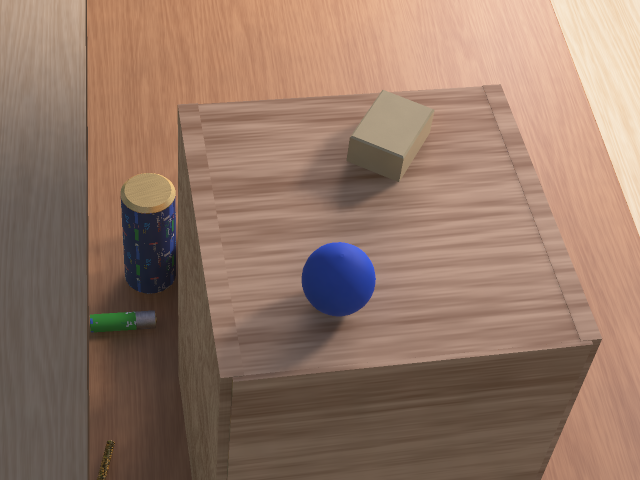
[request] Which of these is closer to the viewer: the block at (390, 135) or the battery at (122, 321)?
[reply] That's the block.
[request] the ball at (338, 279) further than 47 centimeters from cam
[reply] yes
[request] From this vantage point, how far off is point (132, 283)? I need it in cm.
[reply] Maybe 128.1 centimeters.
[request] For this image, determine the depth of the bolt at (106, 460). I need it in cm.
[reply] I'd say 114.8 centimeters.
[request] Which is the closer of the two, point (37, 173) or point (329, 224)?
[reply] Point (329, 224) is in front.
